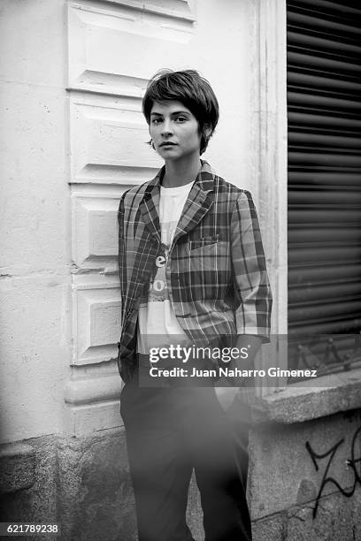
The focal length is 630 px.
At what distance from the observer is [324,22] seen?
12.8 feet

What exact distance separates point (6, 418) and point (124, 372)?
0.63m

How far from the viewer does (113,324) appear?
10.0 ft

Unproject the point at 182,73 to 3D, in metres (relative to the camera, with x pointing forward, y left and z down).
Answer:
(2.54, -0.01, -0.79)

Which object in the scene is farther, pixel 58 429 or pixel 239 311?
pixel 58 429

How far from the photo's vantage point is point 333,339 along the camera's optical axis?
3994mm

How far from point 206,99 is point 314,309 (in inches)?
71.6

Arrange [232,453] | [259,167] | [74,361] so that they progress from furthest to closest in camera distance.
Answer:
[259,167] > [74,361] > [232,453]

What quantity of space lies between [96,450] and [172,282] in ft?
3.39

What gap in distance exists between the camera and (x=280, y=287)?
3592 mm

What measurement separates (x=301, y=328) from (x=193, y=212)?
1641 millimetres

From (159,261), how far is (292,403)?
1.43 meters

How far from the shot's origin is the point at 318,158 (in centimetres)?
389

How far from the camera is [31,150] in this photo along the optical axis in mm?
2822

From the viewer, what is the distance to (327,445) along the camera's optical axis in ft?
12.6

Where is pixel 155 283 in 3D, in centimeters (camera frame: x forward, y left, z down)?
(258, 10, 5)

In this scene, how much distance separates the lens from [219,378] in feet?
7.96

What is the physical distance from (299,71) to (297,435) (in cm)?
216

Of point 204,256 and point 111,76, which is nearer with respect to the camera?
point 204,256

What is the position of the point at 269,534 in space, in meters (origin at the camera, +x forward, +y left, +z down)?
(3.60, -0.51, 1.50)

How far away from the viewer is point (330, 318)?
3.98 meters

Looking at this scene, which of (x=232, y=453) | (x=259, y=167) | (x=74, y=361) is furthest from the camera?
(x=259, y=167)

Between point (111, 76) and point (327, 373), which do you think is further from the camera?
point (327, 373)
